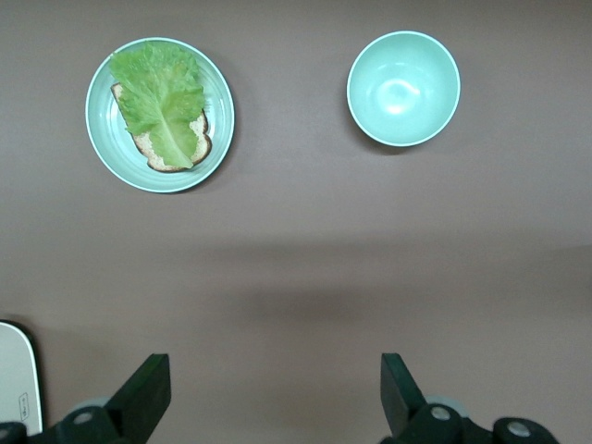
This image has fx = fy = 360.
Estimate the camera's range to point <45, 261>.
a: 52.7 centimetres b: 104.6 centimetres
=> a: 52.7 centimetres
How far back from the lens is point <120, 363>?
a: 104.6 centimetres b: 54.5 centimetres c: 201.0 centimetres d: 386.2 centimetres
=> b: 54.5 centimetres
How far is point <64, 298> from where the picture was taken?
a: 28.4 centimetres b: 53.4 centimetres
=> b: 53.4 centimetres
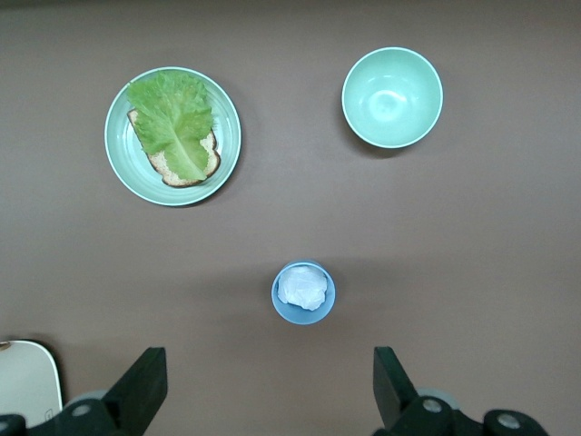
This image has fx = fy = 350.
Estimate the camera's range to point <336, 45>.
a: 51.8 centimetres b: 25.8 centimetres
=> a: 51.8 centimetres
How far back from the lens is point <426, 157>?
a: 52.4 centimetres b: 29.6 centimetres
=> a: 52.4 centimetres
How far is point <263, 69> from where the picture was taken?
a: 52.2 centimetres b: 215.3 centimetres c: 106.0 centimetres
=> a: 52.2 centimetres
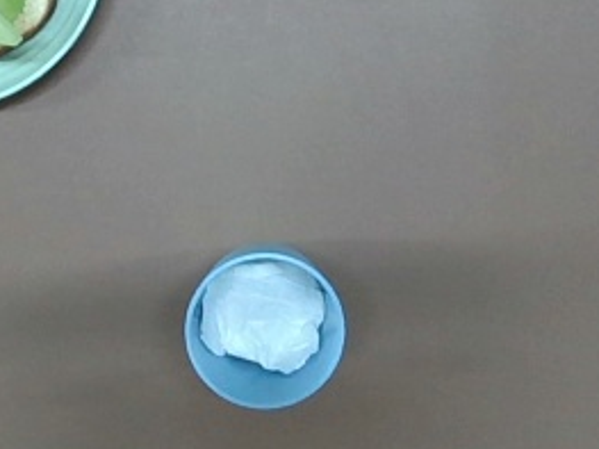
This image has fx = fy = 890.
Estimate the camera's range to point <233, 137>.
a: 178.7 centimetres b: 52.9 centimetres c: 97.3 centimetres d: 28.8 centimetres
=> b: 52.9 centimetres
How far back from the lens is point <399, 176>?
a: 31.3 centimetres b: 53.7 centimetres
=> b: 53.7 centimetres
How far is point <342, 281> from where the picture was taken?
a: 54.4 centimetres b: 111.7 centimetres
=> a: 54.4 centimetres
